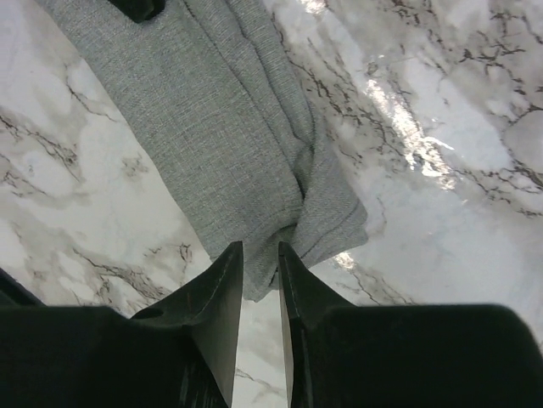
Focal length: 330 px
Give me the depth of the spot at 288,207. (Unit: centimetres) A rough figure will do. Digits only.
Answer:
17
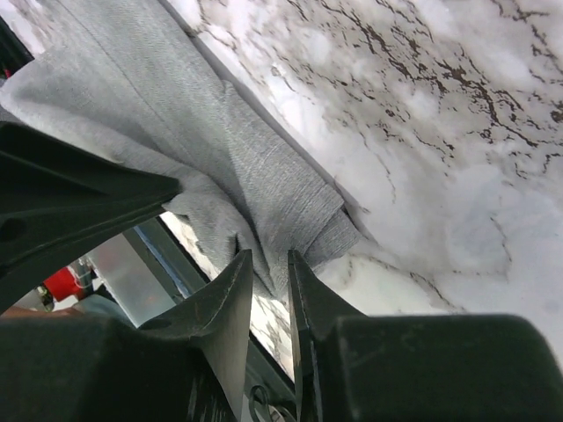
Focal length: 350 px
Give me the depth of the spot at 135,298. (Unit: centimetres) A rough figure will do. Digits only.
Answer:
61
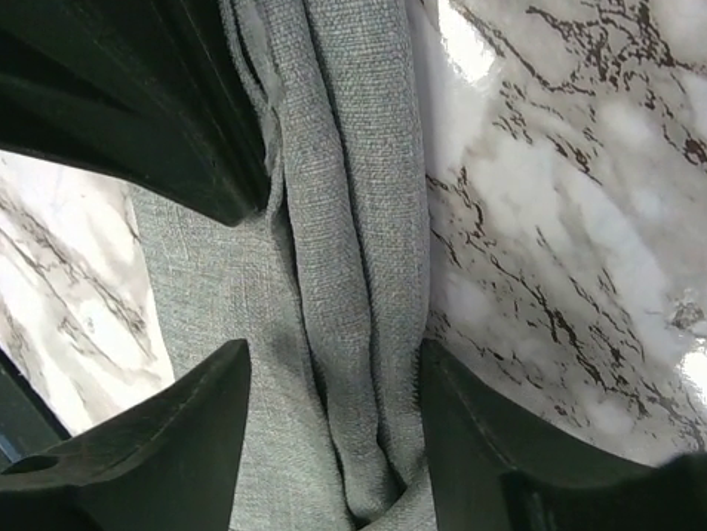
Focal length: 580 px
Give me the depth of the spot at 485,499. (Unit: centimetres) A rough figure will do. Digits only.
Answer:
7
